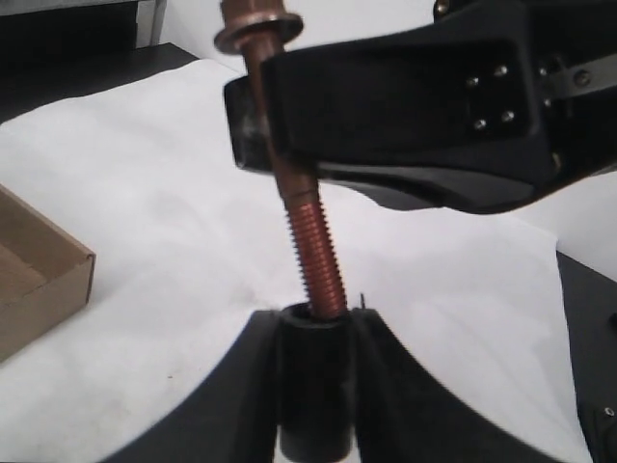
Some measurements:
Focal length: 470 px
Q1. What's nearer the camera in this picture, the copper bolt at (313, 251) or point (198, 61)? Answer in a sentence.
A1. Of the copper bolt at (313, 251) and point (198, 61), the lower depth value goes to the copper bolt at (313, 251).

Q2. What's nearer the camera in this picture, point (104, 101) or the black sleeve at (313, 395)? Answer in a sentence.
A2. Of point (104, 101) and the black sleeve at (313, 395), the lower depth value goes to the black sleeve at (313, 395).

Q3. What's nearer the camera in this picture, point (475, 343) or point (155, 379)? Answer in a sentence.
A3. Of point (475, 343) and point (155, 379), the lower depth value goes to point (155, 379).

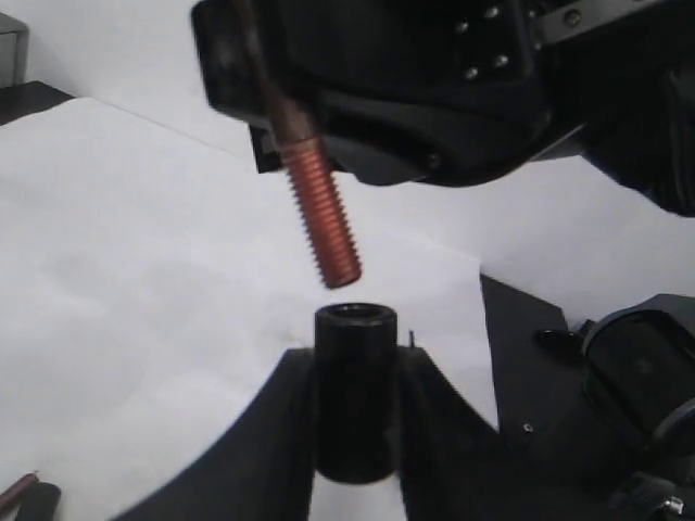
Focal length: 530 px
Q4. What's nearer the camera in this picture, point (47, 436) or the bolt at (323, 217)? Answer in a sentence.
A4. Of point (47, 436) and the bolt at (323, 217), the lower depth value goes to the bolt at (323, 217).

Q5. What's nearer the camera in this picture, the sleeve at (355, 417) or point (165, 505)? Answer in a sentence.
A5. Of the sleeve at (355, 417) and point (165, 505), the lower depth value goes to point (165, 505).

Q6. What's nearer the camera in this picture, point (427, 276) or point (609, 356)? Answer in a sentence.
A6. Of point (427, 276) and point (609, 356), the lower depth value goes to point (609, 356).

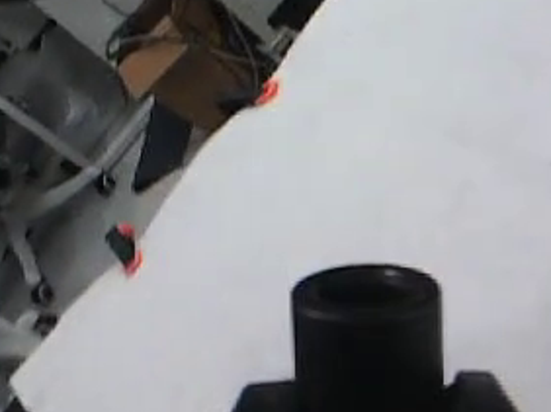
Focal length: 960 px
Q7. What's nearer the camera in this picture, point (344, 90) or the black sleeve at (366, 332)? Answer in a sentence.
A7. Of point (344, 90) and the black sleeve at (366, 332), the lower depth value goes to the black sleeve at (366, 332).

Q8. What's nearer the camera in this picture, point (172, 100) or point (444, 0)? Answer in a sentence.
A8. Of point (172, 100) and point (444, 0), the lower depth value goes to point (444, 0).

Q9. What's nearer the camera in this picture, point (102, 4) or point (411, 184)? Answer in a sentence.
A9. Of point (102, 4) and point (411, 184), the lower depth value goes to point (411, 184).

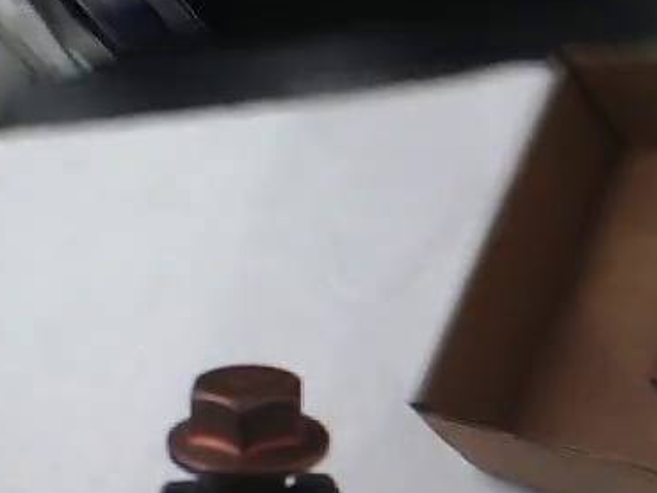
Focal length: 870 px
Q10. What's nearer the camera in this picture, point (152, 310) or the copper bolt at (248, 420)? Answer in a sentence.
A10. Of point (152, 310) and the copper bolt at (248, 420), the lower depth value goes to the copper bolt at (248, 420).

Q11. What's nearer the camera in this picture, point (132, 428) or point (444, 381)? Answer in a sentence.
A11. Of point (132, 428) and point (444, 381), the lower depth value goes to point (444, 381).

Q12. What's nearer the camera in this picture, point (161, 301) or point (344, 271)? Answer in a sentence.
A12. Of point (161, 301) and point (344, 271), the lower depth value goes to point (344, 271).

